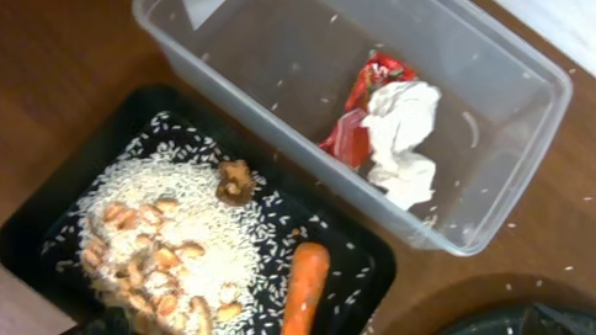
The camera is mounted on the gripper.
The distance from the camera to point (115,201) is 36cm.
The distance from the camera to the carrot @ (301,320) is 32cm.
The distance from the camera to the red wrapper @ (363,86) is 40cm.
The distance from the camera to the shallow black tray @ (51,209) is 35cm.
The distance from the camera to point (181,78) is 40cm.
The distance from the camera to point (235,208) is 37cm.
